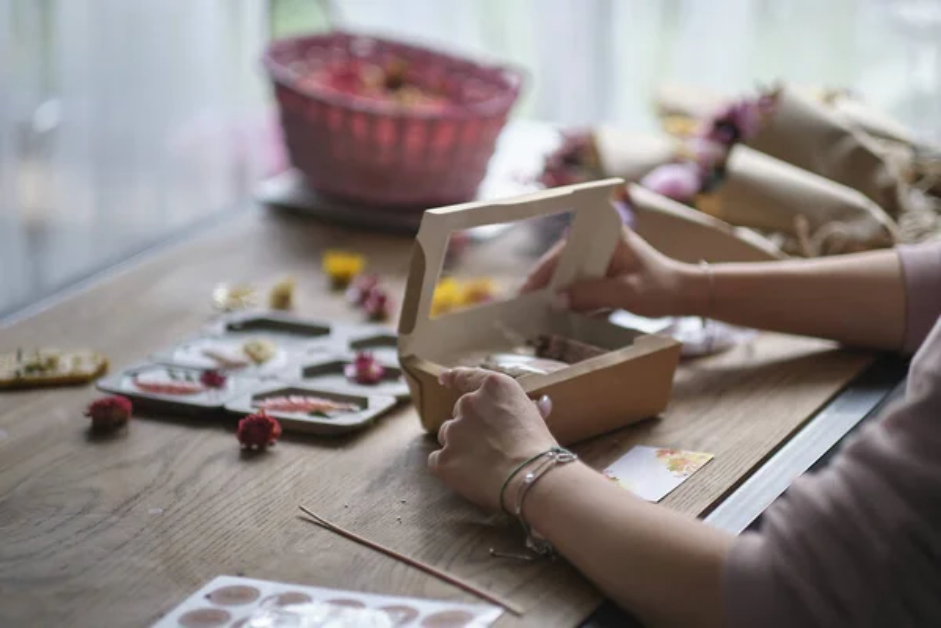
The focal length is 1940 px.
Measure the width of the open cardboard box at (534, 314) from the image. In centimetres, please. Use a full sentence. The estimated width of the open cardboard box at (534, 314) is 20 centimetres.
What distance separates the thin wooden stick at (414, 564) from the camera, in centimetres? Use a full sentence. The thin wooden stick at (414, 564) lies at roughly 119 centimetres from the camera.
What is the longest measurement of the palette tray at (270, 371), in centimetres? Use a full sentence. Along its longest axis, the palette tray at (270, 371) measures 22 centimetres.
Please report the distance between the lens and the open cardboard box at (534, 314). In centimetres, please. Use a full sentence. From the viewpoint of this photo, the open cardboard box at (534, 314) is 144 centimetres away.
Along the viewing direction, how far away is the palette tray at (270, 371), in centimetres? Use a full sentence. Relative to the camera, the palette tray at (270, 371) sits at a depth of 142 centimetres.
